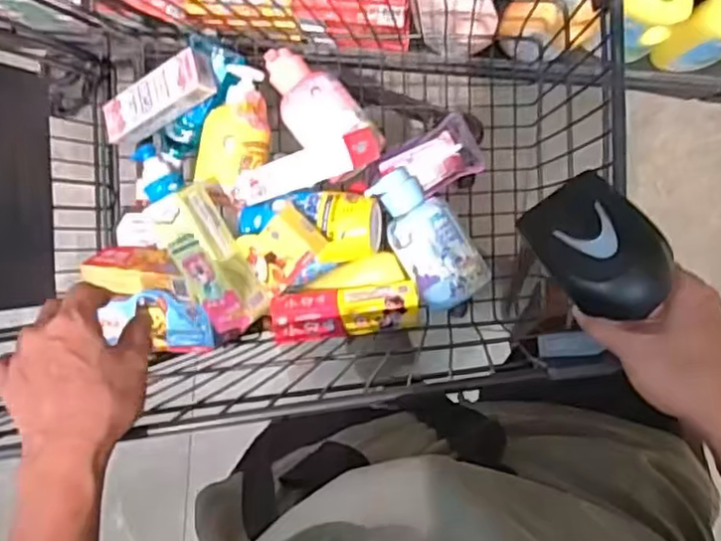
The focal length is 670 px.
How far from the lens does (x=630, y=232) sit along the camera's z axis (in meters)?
0.42

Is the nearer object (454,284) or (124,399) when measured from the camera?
(124,399)

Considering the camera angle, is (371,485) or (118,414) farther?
(118,414)

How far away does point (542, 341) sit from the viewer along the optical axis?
0.54m

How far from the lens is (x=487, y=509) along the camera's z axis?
332mm

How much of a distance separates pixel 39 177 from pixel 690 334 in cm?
65.3

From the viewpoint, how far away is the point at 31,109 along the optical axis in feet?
2.37

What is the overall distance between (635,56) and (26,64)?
0.85 m

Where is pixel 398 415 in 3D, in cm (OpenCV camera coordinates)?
(3.0, 11.6, 54.0)

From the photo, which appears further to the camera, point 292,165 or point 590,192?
point 292,165

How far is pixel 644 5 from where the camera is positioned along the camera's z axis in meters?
0.93

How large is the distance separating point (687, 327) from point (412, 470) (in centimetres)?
19.1

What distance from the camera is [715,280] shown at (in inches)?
49.07

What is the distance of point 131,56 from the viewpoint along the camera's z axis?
0.88m

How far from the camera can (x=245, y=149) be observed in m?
0.77

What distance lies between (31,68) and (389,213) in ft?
1.36

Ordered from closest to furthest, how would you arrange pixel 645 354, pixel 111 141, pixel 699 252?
pixel 645 354 < pixel 111 141 < pixel 699 252

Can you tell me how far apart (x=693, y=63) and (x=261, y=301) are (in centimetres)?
78.8

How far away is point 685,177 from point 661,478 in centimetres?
90.6

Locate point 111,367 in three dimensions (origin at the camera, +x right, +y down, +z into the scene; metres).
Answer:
(-0.161, 0.063, 0.437)

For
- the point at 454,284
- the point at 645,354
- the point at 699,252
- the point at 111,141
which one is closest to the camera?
the point at 645,354

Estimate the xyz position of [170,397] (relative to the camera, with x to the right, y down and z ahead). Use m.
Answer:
(-0.156, 0.104, 0.555)

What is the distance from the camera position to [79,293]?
1.530 ft
